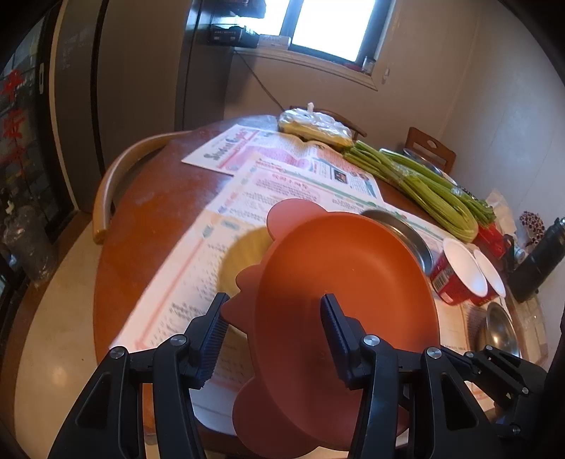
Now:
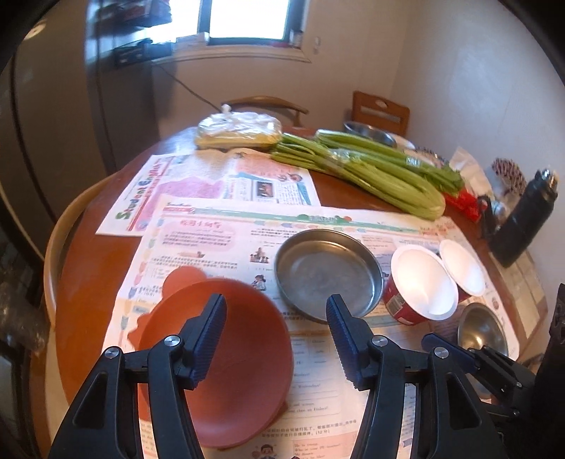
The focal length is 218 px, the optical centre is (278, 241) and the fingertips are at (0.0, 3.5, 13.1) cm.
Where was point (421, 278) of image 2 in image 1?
[462, 263]
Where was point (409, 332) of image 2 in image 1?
[448, 310]
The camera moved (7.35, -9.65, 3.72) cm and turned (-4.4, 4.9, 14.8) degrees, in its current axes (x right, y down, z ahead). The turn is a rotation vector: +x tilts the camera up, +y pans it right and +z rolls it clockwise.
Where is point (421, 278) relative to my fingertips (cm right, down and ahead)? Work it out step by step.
In image 1: (462, 263)
Lens distortion: too large to triangulate
Depth: about 25.6 cm
Right of the camera: about 20.0 cm
Down from the camera: about 5.2 cm
From the fingertips = (right, down, depth) - fingertips = (20.0, 5.2, 25.6) - (0.0, 3.5, 13.1) = (20.0, 1.7, 12.5) cm
Is that point where the fingertips would close? no
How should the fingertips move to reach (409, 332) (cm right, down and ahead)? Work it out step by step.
In image 1: (448, 310)
Lens distortion: too large to triangulate
Depth: about 21.8 cm
Right of the camera: about 16.3 cm
Down from the camera: about 11.3 cm
From the fingertips = (right, down, depth) - fingertips = (16.3, 11.3, 21.8) - (0.0, 3.5, 13.1) = (16.3, 7.8, 8.7) cm
Is that point where the fingertips would close? no
